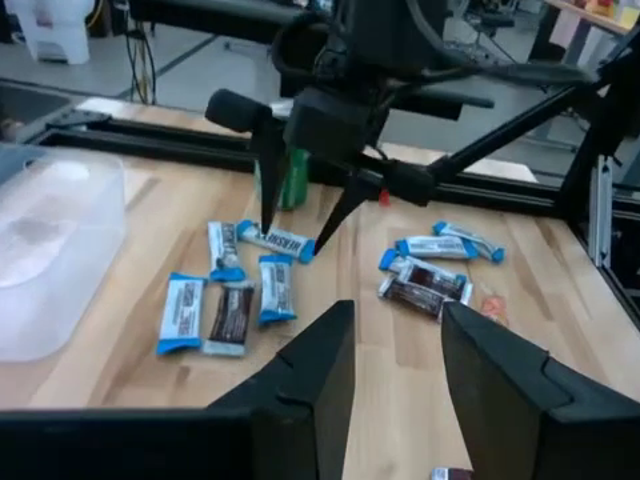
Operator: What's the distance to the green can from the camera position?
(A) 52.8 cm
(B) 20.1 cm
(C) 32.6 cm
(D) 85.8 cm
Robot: A
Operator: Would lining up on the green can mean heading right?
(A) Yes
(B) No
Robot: B
